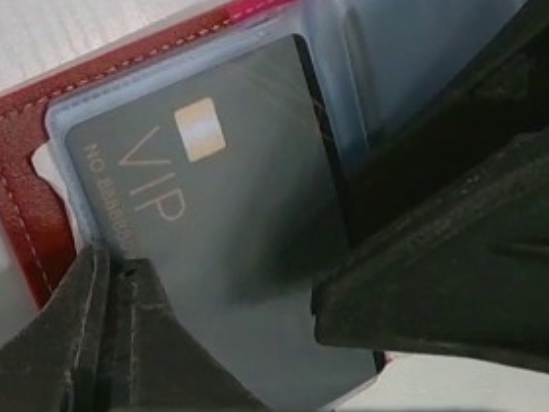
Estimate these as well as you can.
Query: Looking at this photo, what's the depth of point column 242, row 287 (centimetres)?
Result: approx. 16.4cm
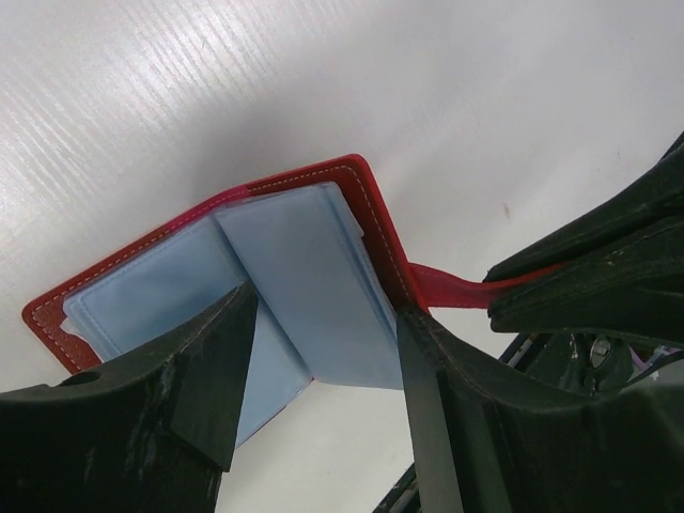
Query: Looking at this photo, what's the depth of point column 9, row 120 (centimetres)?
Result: approx. 13.8cm
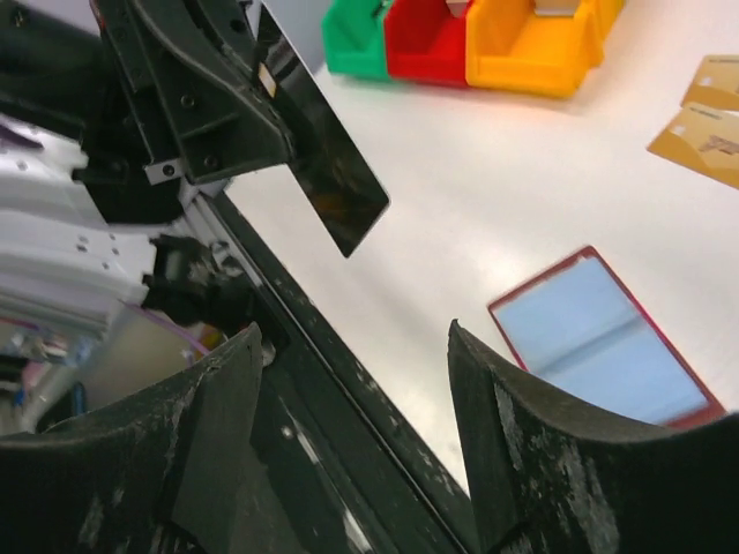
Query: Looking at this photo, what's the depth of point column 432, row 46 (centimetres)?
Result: approx. 57.9cm
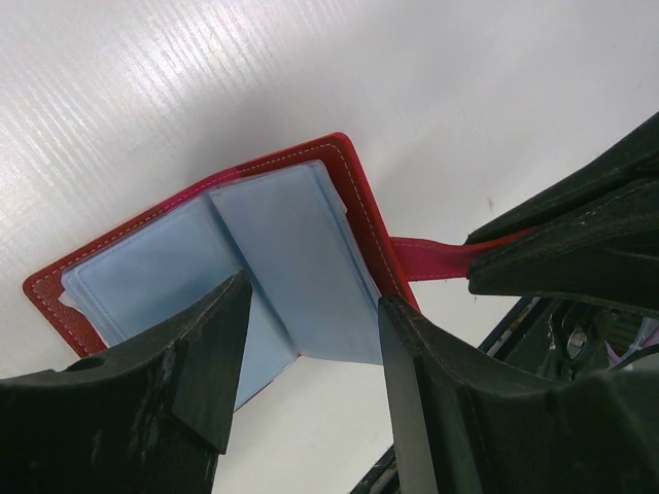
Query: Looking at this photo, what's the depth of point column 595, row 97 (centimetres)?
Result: approx. 32.7cm
